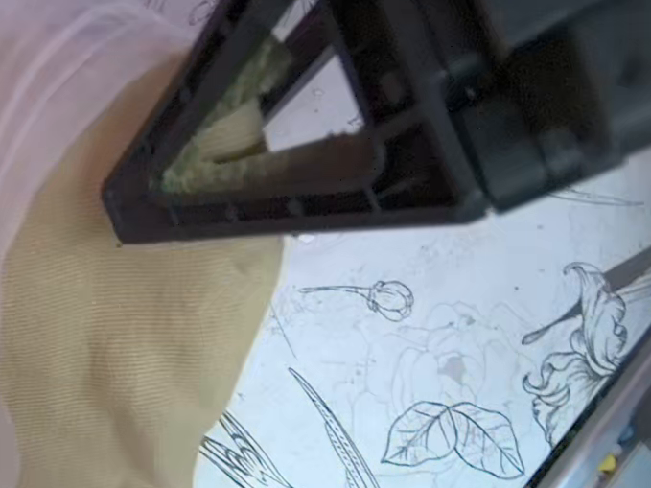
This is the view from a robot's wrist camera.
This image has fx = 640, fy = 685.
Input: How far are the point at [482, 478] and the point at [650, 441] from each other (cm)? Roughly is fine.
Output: 8cm
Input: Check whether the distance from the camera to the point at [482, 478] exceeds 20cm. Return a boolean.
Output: true
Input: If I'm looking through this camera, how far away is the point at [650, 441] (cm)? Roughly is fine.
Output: 36cm
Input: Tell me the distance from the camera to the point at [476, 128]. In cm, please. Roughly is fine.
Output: 13cm
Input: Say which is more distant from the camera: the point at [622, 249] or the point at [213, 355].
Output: the point at [622, 249]
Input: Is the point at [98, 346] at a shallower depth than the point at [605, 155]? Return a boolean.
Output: false
